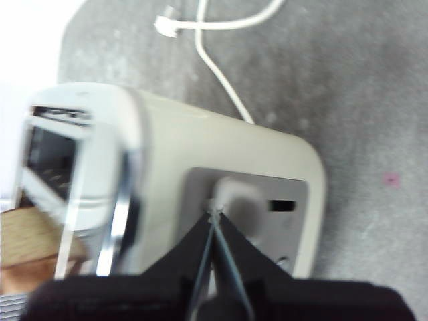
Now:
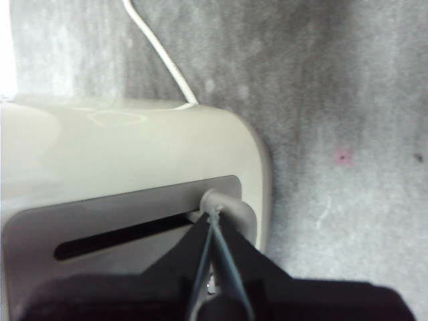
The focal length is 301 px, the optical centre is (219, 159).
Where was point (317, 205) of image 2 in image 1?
[365, 218]
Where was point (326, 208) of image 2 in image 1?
[373, 221]
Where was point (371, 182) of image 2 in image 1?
[415, 200]
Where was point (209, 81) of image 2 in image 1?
[271, 113]
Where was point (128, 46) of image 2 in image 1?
[193, 80]
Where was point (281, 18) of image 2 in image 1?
[345, 71]
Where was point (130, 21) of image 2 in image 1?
[198, 60]
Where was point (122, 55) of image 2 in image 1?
[184, 87]
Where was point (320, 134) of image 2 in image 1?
[372, 160]
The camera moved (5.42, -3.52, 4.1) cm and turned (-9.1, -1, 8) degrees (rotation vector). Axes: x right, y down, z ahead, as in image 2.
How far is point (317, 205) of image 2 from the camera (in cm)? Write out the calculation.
In image 1: (365, 218)
Lens distortion: small
Corrected for the turn = (365, 218) rotated by (9.1, 1, -8) degrees = (373, 149)
Disparity in x = 373 − 317 = 56 px
Pixels from centre = 373 − 219 = 154 px
Depth = (focal length × move right − pixels from centre × move ahead) ÷ disparity = (301 × 5.42 − 154 × 4.1) ÷ 56 = (1631.42 − 631.4) ÷ 56 = 1000.02 ÷ 56 = 17.9 cm
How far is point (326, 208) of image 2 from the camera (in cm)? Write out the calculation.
In image 1: (373, 221)
Lens distortion: small
Corrected for the turn = (373, 221) rotated by (9.1, 1, -8) degrees = (381, 151)
Disparity in y = 151 − 208 = -57 px
Pixels from centre = 151 − 159 = -8 px
Depth = (focal length × move down − pixels from centre × move ahead) ÷ disparity = (301 × (-3.52) − (-8) × 4.1) ÷ (-57) = (-1059.52 − (-32.8)) ÷ (-57) = -1026.72 ÷ (-57) = 18.0 cm
